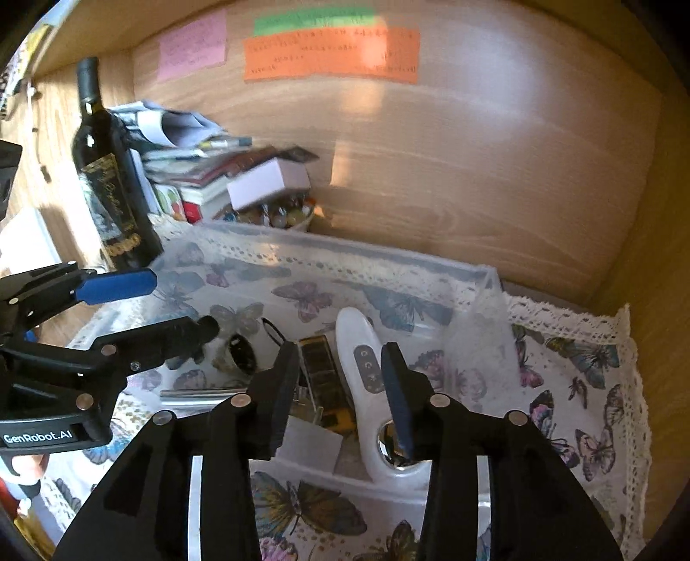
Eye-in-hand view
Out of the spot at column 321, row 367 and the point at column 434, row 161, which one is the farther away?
the point at column 434, row 161

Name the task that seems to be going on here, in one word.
Grasping

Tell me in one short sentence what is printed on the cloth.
The cloth is printed with butterflies.

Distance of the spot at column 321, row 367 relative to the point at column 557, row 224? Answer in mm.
roughly 301 mm

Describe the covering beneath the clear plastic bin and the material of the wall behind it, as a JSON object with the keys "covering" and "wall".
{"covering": "white cloth with a lace edge", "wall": "wood"}

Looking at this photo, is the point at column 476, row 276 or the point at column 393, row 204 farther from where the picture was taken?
the point at column 393, row 204

